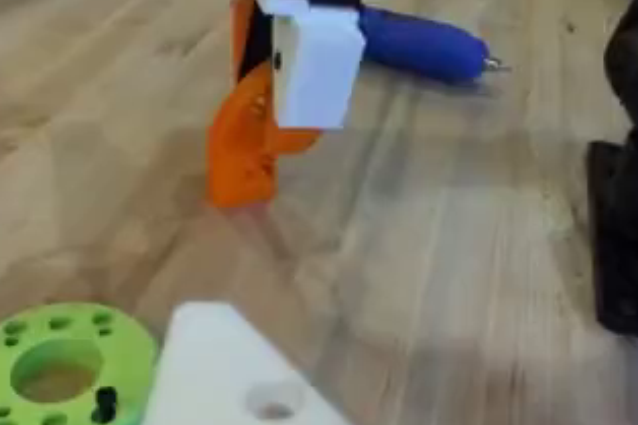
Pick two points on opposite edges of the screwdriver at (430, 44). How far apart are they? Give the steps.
Physical span ≈ 4.5 cm
Opposite edges: (423, 77), (436, 24)
Span in the image = √((436 - 423)² + (77 - 24)²) = 55 px
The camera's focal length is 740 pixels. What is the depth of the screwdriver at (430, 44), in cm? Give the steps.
Distance from the camera = focal length · physical span / span in the image = 740 · 4.5 / 55 = 60.5 cm
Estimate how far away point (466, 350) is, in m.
0.391
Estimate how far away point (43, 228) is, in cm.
42.9
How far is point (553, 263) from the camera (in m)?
0.458
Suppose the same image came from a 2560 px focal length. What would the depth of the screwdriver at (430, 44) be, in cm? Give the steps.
Distance from the camera = focal length · physical span / span in the image = 2560 · 4.5 / 55 = 209.5 cm
